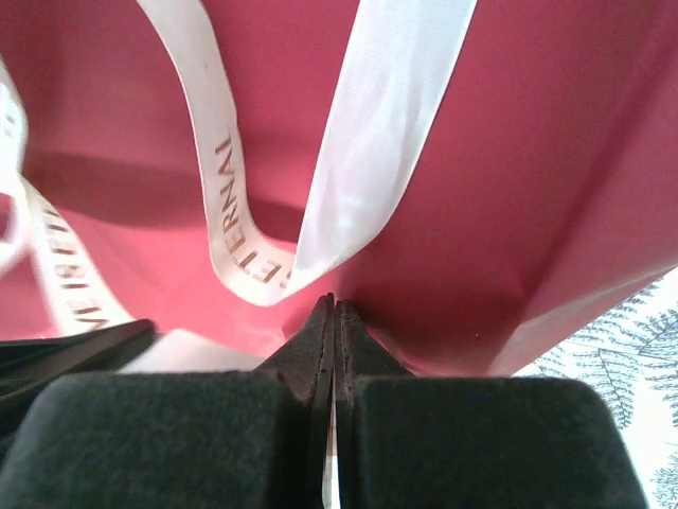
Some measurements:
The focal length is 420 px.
Along the camera's viewing axis, point 346,93 is 108 millimetres out.
The camera is separated from point 559,349 by 151 millimetres.
Point 91,297 has a depth from the camera of 171 millimetres.
The image puts point 398,17 at a depth of 95 millimetres.
Relative to the camera, point 434,86 sits at a depth of 102 millimetres.
Point 254,145 sits 126 millimetres from the camera.
